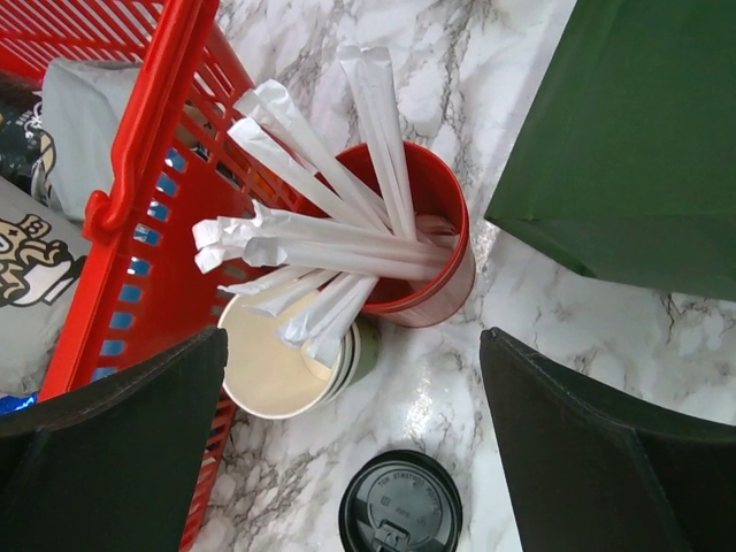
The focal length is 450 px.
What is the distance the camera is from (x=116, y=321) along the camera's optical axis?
0.25 metres

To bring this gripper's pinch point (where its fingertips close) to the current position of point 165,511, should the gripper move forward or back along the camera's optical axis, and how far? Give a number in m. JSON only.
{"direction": "back", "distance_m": 0.044}

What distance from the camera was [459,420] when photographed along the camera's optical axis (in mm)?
381

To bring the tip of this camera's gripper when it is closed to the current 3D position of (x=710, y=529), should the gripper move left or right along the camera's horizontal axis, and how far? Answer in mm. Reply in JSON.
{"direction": "right", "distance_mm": 47}

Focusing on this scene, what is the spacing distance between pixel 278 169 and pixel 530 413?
0.19 metres

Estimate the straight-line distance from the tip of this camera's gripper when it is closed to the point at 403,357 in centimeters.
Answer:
26.0

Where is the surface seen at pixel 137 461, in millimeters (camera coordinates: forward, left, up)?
(93, 49, -38)

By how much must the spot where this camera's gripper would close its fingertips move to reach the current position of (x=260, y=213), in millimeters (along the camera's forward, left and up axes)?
(65, 46, 51)

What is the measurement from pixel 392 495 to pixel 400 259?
0.19 metres

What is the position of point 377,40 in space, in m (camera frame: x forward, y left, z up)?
(0.462, -0.007, 0.249)

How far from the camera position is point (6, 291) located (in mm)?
238

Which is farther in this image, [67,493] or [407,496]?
[407,496]

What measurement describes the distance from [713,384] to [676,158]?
0.23m

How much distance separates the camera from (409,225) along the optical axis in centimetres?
31.2

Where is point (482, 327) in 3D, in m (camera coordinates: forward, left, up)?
(0.389, -0.096, -0.039)

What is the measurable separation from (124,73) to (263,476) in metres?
0.35

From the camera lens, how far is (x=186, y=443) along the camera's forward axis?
0.12 m

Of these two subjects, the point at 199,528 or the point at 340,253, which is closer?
the point at 340,253

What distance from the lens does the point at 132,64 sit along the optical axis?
0.30 metres

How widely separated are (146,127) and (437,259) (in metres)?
0.21

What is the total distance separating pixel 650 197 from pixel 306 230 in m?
0.17

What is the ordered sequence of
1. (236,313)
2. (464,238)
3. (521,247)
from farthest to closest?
(521,247)
(236,313)
(464,238)

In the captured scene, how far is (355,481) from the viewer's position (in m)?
0.35

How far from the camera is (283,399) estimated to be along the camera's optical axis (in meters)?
0.30

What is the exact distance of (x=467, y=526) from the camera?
14.39 inches

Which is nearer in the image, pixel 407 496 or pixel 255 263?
pixel 255 263

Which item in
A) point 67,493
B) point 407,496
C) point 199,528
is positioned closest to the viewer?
point 67,493
